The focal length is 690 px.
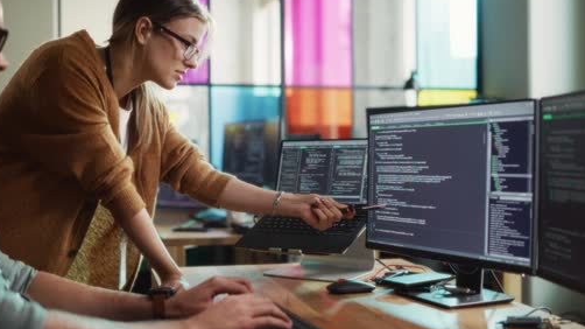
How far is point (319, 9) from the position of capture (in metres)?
4.67

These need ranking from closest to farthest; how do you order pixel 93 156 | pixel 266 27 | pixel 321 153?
pixel 93 156 < pixel 321 153 < pixel 266 27

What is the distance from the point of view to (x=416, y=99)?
4.71m

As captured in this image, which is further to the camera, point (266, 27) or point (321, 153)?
point (266, 27)

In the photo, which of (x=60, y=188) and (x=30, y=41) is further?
(x=30, y=41)

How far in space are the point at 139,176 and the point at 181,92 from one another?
7.71 feet

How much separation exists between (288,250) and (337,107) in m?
2.80

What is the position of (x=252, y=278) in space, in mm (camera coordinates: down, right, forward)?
(325, -116, 1961)

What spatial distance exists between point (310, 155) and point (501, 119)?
2.57ft

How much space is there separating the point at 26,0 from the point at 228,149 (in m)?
1.47

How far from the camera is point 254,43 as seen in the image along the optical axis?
4538mm

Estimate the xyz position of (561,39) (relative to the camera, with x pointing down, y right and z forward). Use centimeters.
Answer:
(-81, 174, 452)

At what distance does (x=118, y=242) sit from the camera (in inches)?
79.7

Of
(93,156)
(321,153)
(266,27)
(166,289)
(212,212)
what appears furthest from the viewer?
(266,27)

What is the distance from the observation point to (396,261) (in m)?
2.20

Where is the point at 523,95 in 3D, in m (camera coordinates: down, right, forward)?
(-0.45, 1.50, 4.53)

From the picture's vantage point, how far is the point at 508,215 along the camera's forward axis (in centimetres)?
143

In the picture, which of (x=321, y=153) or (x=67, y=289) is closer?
(x=67, y=289)

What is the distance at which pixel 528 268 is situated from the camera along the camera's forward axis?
4.51ft

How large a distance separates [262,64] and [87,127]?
290 centimetres

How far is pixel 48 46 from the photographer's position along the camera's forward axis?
180 cm

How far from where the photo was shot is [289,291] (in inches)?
68.9

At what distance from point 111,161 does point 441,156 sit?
810 mm
